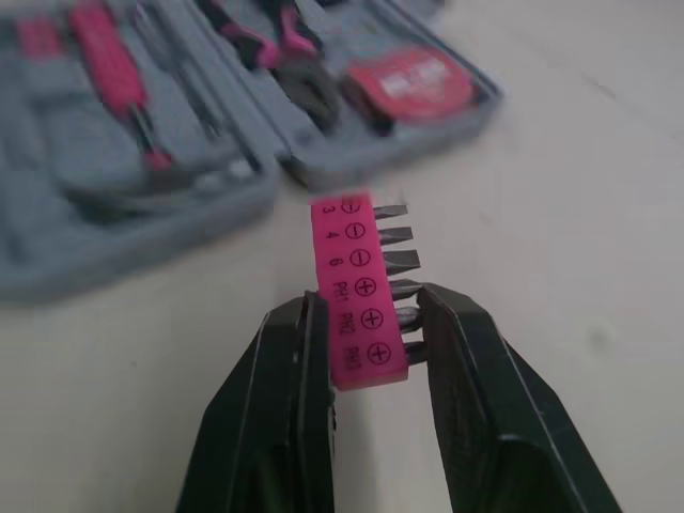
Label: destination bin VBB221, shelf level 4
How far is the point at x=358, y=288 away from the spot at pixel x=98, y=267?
Approximately 11.4 cm.
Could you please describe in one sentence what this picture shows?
A dark two-fingered gripper is at a pink holder of screwdriver bits, with an open grey tool case holding pink and black tools blurred in the background.
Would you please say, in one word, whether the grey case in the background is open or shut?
Open
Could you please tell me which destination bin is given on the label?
The destination bin is VBB221.
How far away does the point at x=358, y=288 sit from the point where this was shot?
It's about 9.9 cm away.
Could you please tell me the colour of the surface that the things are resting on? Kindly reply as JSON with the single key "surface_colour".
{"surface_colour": "white"}
